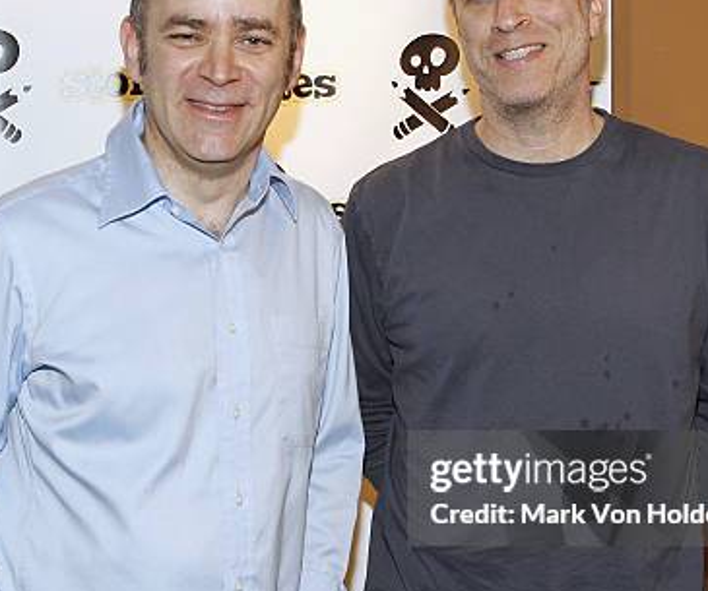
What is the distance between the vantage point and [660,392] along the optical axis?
182 centimetres

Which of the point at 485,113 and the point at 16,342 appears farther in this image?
the point at 485,113

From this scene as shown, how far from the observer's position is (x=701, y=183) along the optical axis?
1.87 m

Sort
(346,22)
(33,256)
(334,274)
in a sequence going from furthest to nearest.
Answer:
(346,22) → (334,274) → (33,256)

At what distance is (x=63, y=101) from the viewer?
2.43 metres

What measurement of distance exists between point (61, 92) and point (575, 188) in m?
1.04

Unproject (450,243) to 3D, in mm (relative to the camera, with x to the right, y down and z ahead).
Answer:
(135, -73, 1860)

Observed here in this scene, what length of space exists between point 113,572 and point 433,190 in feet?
2.32

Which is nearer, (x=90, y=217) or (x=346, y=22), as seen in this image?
(x=90, y=217)

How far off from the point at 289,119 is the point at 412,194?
70 cm

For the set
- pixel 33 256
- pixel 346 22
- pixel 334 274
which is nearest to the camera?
pixel 33 256

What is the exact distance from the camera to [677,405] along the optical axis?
1832 mm

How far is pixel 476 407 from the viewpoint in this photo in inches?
71.3

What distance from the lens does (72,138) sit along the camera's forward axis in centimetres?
244

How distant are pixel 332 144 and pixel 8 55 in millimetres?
628

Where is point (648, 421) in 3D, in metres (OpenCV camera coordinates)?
(0.40, 0.17, 1.83)

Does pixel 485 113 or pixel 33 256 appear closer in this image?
pixel 33 256

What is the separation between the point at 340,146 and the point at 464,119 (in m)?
0.26

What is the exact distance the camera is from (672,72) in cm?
298

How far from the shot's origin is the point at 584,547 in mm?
1812

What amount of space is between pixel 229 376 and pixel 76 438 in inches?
8.0

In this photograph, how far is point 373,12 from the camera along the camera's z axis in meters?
2.57

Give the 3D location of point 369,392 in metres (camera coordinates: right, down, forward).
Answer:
(0.02, 0.15, 2.00)
